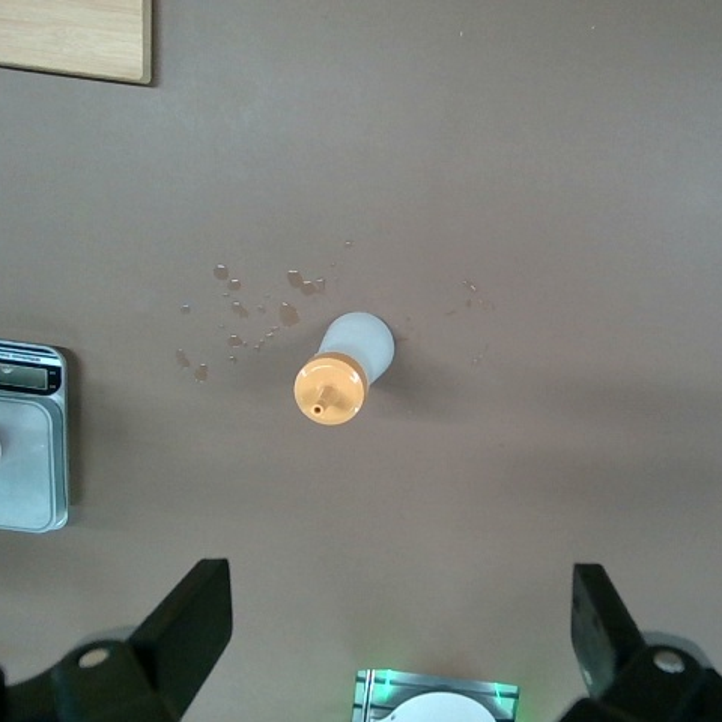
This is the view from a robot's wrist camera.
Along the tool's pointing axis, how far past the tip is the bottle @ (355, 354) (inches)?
12.4

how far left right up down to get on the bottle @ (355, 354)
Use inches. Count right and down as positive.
-2.3, -1.2

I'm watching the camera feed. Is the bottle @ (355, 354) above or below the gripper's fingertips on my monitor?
above

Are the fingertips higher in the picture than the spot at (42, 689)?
yes

